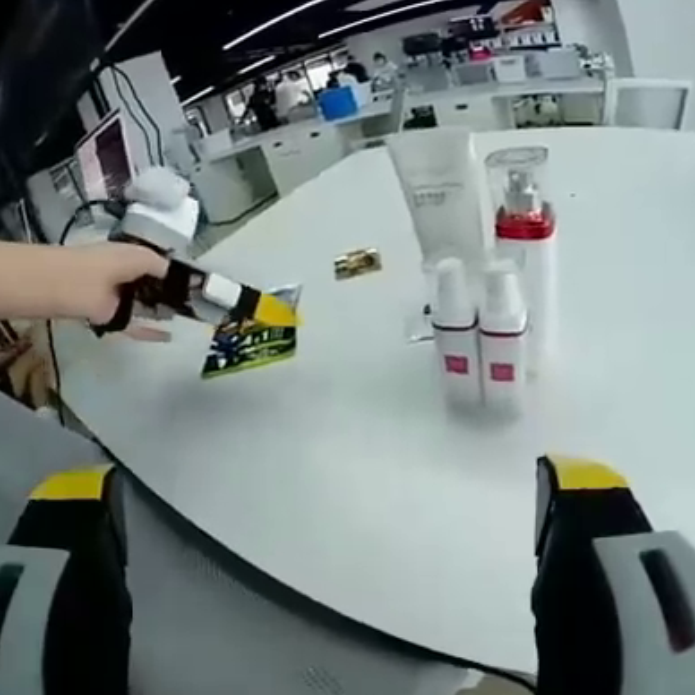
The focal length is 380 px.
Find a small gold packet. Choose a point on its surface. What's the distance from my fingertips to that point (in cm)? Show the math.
Where the fingertips would meet: at (360, 454), depth ≈ 12.8 cm
Small gold packet: at (355, 264), depth ≈ 52.4 cm
Forward = object depth - fingertip depth = 52.4 - 12.8 = 39.6 cm
Right of the fingertips ≈ 2.6 cm
Down from the fingertips ≈ -10.7 cm
Total distance = √(forward² + right² + down²) = √(39.6² + 2.6² + (-10.7)²) = 41.1 cm
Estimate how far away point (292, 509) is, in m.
0.235
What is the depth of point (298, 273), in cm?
55.9
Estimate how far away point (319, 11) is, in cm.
416.9
